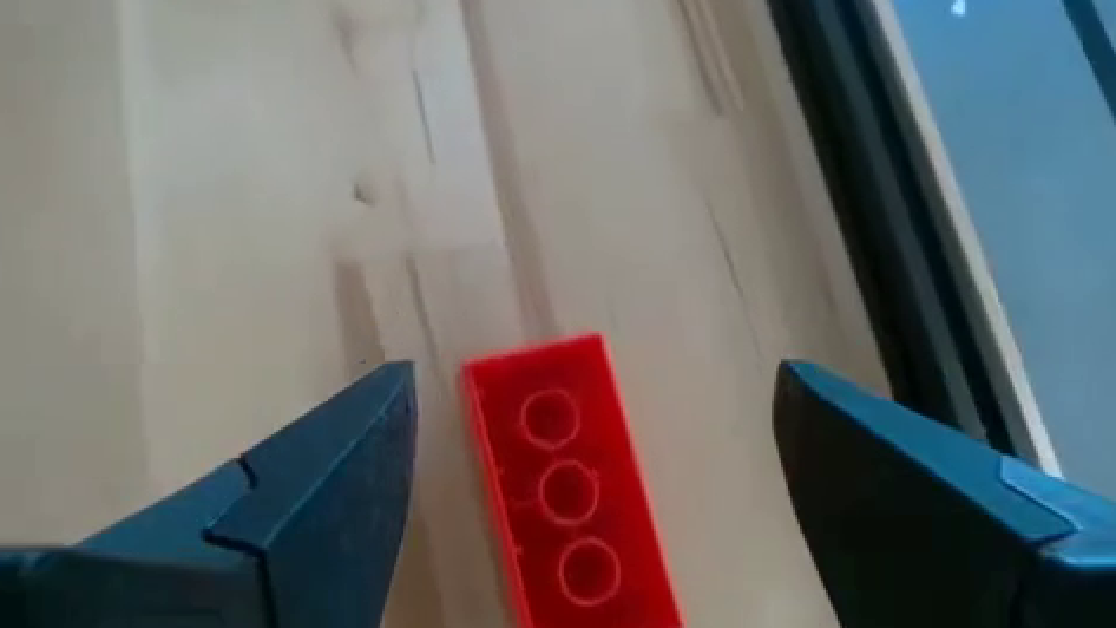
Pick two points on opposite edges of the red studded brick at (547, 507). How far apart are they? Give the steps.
Real size ≈ 3.2 cm
Opposite edges: (494, 522), (642, 482)
Size in pixels = √((642 - 494)² + (522 - 482)²) = 153 px
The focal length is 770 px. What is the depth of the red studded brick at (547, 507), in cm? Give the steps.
Depth = focal length × real size / size in pixels = 770 × 3.2 / 153 = 16.1 cm
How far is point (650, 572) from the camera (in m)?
0.157
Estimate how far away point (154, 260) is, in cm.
17.7
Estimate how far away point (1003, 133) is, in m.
1.242
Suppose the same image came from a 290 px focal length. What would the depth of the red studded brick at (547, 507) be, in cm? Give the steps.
Depth = focal length × real size / size in pixels = 290 × 3.2 / 153 = 6.1 cm
